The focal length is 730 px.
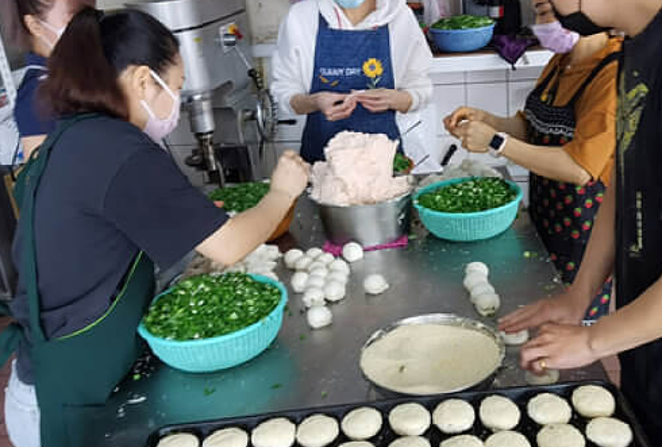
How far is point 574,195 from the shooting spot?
214 cm

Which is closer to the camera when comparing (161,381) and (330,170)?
(161,381)

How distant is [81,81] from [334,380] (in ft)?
2.69

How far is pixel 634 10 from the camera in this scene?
1.25 m

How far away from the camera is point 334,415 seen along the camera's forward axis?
1384mm

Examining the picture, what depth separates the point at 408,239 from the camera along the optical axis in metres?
2.21

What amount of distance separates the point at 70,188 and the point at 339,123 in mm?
1552

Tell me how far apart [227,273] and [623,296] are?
0.96 metres

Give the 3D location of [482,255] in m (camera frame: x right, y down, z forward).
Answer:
(0.44, 0.09, 2.05)

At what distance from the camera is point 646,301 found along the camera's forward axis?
1.20m

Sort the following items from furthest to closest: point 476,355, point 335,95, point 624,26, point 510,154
point 335,95
point 510,154
point 476,355
point 624,26

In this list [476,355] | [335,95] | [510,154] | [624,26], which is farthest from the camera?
[335,95]

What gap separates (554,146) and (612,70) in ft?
1.02

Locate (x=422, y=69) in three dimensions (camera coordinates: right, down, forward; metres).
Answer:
(0.39, -0.64, 3.06)

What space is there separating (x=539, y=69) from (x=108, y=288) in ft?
10.2

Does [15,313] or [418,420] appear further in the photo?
[15,313]

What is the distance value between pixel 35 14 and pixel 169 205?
4.48 ft

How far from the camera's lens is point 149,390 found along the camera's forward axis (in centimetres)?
165

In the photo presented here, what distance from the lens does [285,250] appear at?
2.29 metres

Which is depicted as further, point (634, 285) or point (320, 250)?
point (320, 250)

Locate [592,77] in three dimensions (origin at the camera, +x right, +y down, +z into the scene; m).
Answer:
(0.74, -0.41, 2.02)

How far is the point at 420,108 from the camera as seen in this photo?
3047 millimetres

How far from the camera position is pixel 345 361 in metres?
1.64
